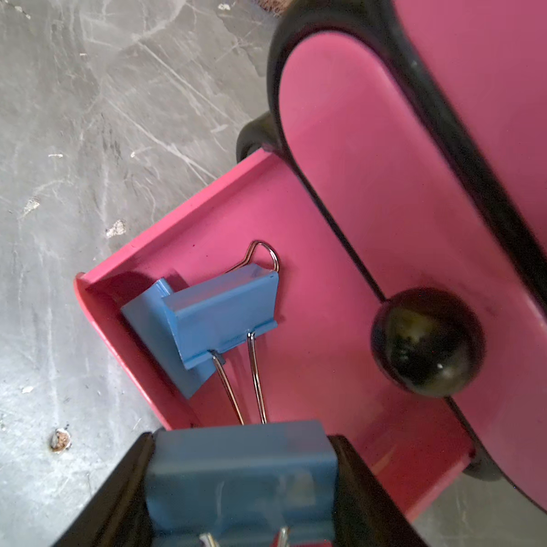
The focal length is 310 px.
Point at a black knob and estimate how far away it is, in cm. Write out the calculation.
Position in the image: (427, 337)
Opposite edges: (411, 391), (444, 292)
Apparent size = √((444 − 411)² + (391 − 292)²) = 104 px
Actual size ≈ 2.9 cm
Depth = focal length × actual size / apparent size = 310 × 2.9 / 104 = 8.6 cm
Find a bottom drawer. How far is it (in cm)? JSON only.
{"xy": [324, 380], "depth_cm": 17.5}
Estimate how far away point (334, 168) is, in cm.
10.2
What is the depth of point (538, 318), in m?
0.074
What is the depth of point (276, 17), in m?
0.201
